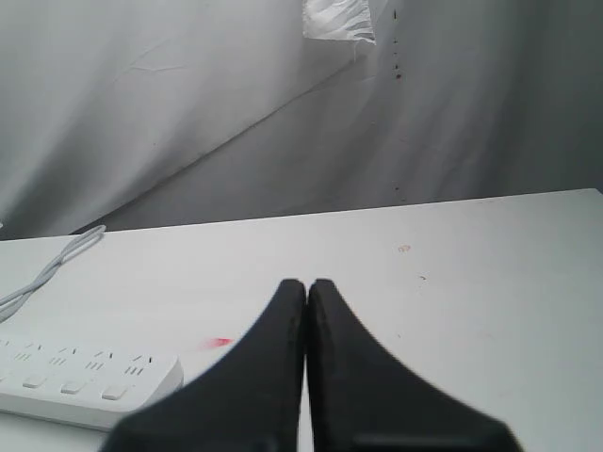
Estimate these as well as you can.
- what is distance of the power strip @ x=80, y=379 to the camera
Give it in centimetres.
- About 39.4 centimetres from the camera.
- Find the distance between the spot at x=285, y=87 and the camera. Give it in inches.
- Roughly 35.7 inches.
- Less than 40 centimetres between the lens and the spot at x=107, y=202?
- no
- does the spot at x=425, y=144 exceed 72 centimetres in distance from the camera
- yes
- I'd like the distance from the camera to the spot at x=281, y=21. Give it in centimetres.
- It's roughly 85.8 centimetres from the lens.
